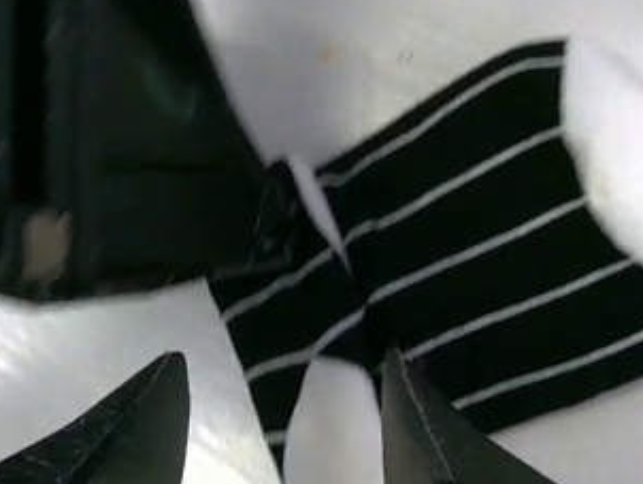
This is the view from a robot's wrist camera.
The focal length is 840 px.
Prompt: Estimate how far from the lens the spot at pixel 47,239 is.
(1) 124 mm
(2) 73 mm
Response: (1)

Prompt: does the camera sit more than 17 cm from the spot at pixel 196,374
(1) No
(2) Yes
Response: (2)

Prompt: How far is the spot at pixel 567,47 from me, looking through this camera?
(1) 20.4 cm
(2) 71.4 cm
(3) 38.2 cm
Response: (1)

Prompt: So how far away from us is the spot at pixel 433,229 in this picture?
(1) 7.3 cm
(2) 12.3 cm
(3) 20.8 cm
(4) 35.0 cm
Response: (3)

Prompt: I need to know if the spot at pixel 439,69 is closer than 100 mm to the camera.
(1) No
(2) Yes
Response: (1)

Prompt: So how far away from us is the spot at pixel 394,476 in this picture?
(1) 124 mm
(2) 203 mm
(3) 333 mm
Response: (1)

